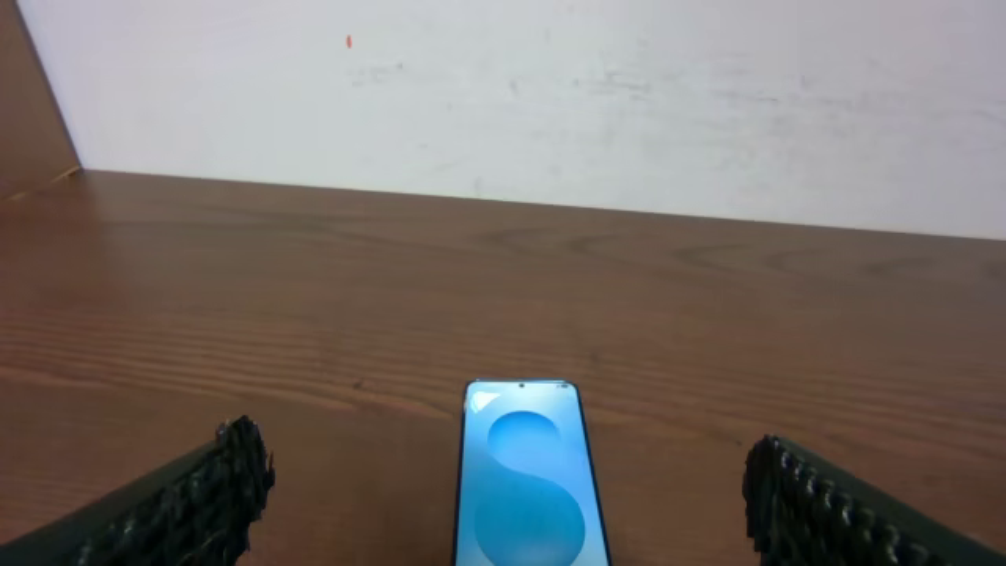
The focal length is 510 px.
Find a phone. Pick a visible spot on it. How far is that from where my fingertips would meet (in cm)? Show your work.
Where the fingertips would meet: pixel (501, 464), depth ≈ 9.5 cm
Phone: pixel (528, 519), depth ≈ 25.9 cm
Forward = object depth - fingertip depth = 25.9 - 9.5 = 16.4 cm
Right of the fingertips ≈ 1.2 cm
Down from the fingertips ≈ 8.6 cm
Distance = sqrt(forward^2 + right^2 + down^2) = sqrt(16.4^2 + 1.2^2 + 8.6^2) = 18.6 cm
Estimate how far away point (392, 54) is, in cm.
54.8
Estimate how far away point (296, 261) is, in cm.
47.5
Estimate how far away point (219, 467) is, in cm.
8.5
